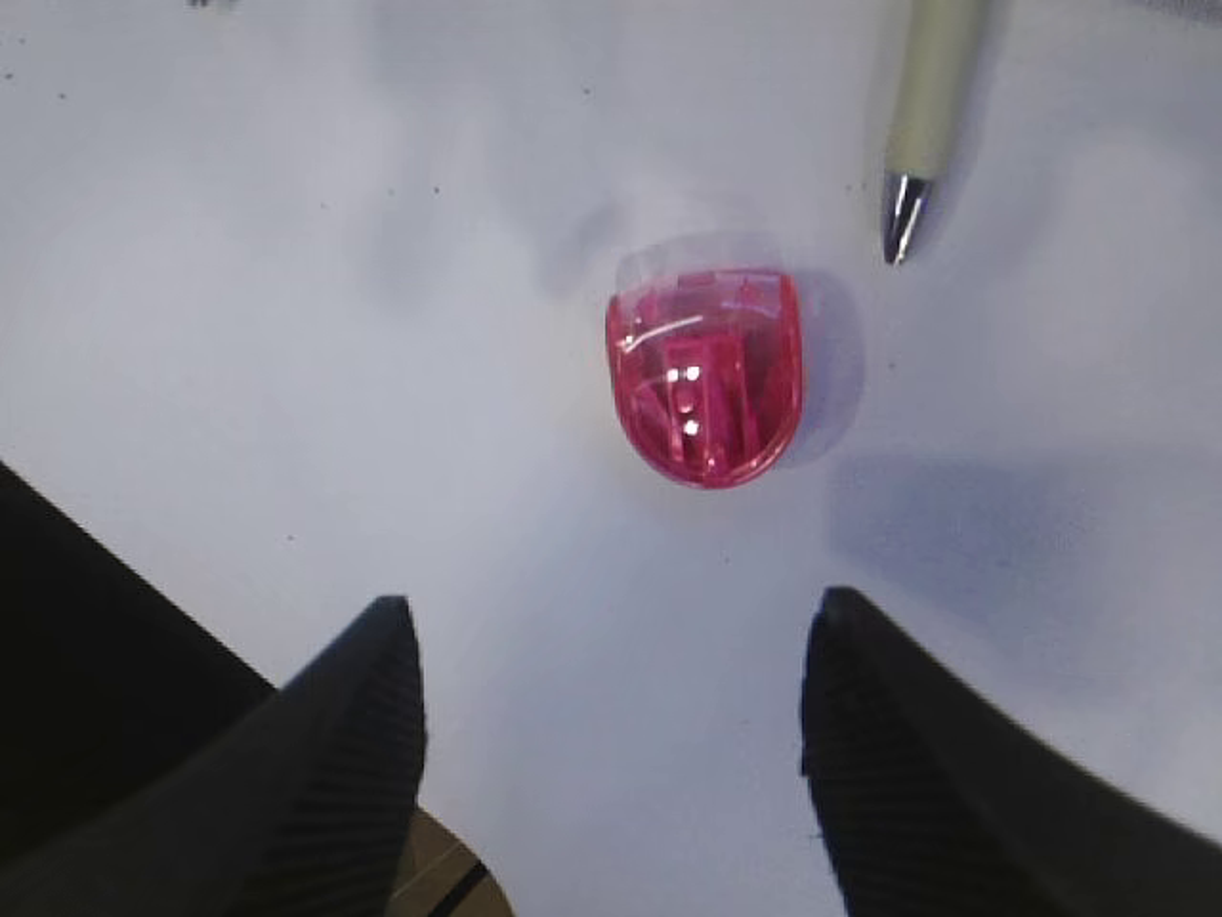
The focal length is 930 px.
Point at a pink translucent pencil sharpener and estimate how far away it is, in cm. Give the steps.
Location: (701, 342)
Endpoints: (699, 272), (714, 488)
Span in pixels = sqrt((714 - 699)^2 + (488 - 272)^2) = 217 px
Real span ≈ 4.2 cm
Distance from the camera = focal length * real span / span in pixels = 930 * 4.2 / 217 = 18.0 cm
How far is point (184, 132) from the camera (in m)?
0.196
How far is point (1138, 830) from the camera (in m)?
0.069
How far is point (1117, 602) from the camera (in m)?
0.198
